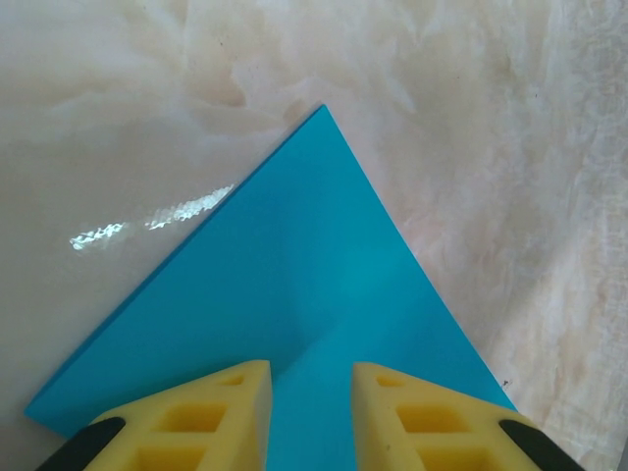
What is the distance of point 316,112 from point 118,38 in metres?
0.051

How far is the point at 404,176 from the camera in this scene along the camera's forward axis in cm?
13.2

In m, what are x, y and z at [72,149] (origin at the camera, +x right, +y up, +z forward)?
(-0.042, 0.016, 0.069)

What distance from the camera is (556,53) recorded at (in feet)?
0.725

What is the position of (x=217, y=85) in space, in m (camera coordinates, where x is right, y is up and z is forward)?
(-0.020, 0.034, 0.086)

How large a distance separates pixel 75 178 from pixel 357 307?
0.080 m

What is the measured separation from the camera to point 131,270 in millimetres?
76

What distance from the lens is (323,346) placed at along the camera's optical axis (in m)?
0.107

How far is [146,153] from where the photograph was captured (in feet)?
0.253

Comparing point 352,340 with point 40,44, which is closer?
point 40,44

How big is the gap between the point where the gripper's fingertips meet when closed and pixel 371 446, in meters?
0.027

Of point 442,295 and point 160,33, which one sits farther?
point 442,295

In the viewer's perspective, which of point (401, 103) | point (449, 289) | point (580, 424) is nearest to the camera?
point (401, 103)

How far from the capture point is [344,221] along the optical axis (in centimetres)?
11.1

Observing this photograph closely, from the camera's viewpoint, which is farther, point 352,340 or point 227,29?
point 352,340

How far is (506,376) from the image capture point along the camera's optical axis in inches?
7.46

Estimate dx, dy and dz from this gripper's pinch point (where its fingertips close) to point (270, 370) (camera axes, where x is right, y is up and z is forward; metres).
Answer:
(-0.010, 0.001, 0.002)

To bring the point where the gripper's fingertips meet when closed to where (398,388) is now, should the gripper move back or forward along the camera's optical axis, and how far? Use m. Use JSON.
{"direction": "back", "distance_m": 0.018}

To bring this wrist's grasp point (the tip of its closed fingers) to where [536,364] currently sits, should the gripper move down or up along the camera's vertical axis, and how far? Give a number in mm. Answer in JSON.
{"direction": "down", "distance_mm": 36}

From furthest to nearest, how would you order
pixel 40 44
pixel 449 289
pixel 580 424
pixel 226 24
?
pixel 580 424 > pixel 449 289 > pixel 226 24 > pixel 40 44

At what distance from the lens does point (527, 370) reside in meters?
0.206

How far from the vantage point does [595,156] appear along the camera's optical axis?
27.5cm

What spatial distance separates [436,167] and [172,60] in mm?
101

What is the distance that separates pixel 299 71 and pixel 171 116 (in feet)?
0.128

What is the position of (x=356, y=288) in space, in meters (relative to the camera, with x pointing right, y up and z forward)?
(0.015, -0.015, 0.115)

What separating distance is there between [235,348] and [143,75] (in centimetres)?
6.1

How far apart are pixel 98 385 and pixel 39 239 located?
0.093ft
